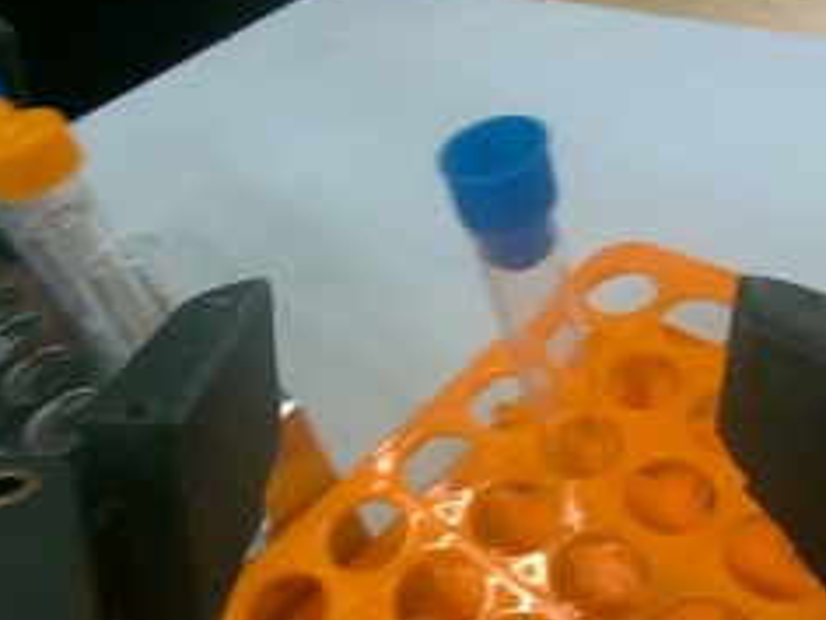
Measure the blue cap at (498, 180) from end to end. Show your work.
Actual span ≈ 2.2 cm
Opposite edges: (490, 122), (512, 267)
Apparent span = √((512 - 490)² + (267 - 122)²) = 147 px
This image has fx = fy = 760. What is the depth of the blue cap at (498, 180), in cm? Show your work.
Distance from the camera = focal length × actual span / apparent span = 760 × 2.2 / 147 = 11.4 cm
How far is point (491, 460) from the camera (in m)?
0.169
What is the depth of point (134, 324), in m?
0.151
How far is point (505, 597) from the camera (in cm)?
14.5
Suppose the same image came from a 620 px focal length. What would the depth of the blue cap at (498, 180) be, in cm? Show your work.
Distance from the camera = focal length × actual span / apparent span = 620 × 2.2 / 147 = 9.3 cm
